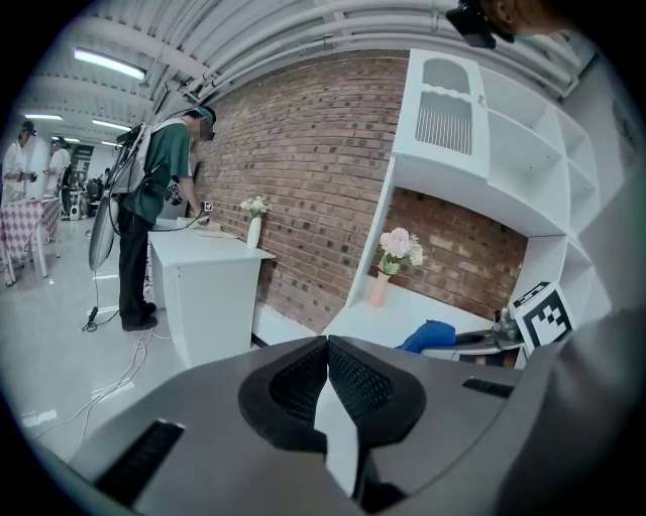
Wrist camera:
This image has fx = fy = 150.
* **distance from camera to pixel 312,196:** 830 mm
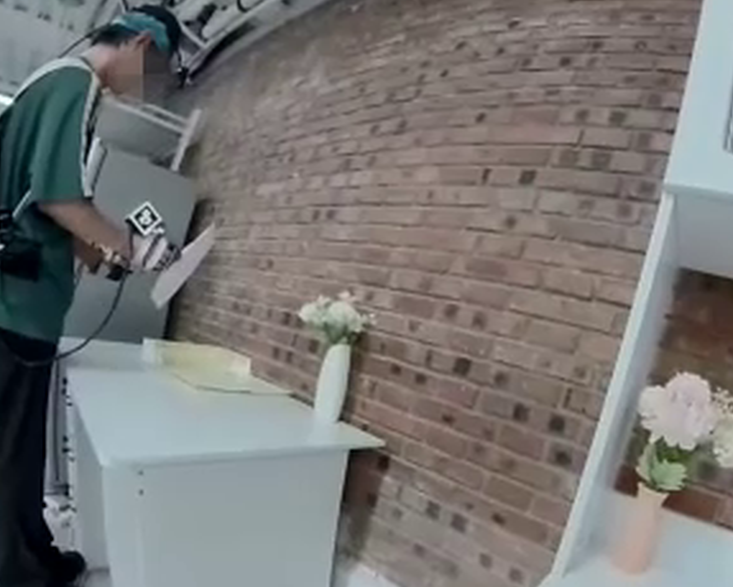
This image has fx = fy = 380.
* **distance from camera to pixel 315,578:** 825 mm
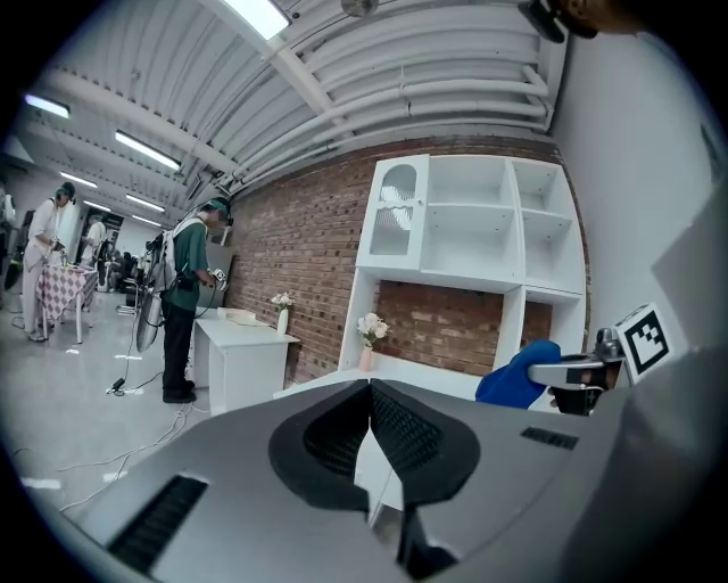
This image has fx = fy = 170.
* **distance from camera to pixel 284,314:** 1287 mm
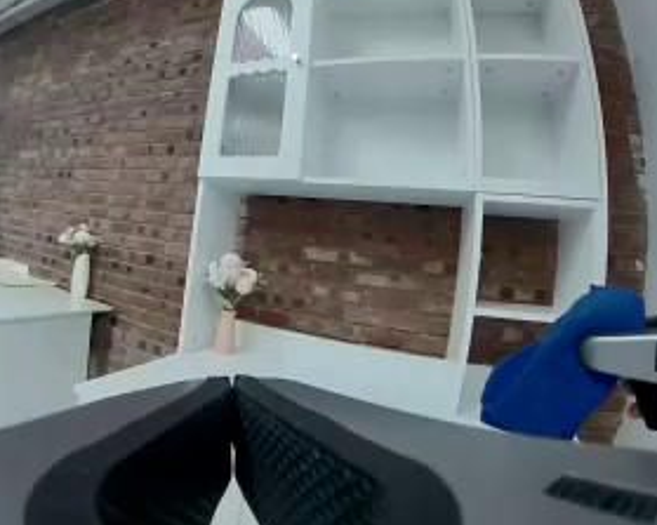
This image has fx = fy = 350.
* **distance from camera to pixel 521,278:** 1066 mm
